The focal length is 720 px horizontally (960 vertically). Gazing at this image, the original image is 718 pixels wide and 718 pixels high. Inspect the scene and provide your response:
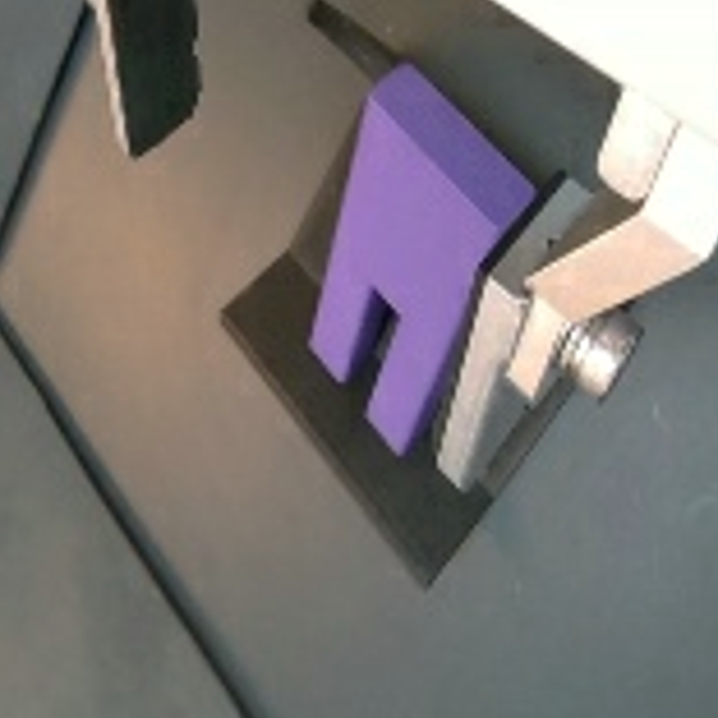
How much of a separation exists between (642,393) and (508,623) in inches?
3.38

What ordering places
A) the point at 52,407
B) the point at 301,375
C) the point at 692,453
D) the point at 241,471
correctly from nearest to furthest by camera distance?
the point at 692,453 → the point at 301,375 → the point at 241,471 → the point at 52,407

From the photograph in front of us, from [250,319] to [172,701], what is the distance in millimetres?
151

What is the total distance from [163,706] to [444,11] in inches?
10.54

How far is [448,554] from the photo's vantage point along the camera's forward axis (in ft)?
0.908

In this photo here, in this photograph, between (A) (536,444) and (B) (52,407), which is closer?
(A) (536,444)

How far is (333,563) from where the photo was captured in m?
0.328

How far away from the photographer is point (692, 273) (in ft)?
0.873

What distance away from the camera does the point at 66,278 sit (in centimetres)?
38.3

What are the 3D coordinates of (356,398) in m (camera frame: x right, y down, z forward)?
(-0.002, 0.012, 0.297)

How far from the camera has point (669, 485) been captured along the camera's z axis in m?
0.273

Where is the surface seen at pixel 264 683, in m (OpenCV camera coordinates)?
(-0.047, 0.120, 0.348)

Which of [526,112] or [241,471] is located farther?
[241,471]

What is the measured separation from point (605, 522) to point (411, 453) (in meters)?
0.074

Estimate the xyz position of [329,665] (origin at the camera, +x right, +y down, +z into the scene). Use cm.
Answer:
(-1.4, 10.7, 33.2)

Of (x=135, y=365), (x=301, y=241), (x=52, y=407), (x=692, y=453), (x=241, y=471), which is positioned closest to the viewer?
(x=692, y=453)

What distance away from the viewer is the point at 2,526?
14.10 inches

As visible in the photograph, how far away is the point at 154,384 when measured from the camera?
1.192 ft

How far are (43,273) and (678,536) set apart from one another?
1.070ft

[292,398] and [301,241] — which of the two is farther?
[301,241]

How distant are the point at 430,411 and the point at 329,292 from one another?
5.2 centimetres

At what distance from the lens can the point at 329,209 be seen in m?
0.311

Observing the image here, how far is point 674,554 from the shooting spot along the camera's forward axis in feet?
0.897
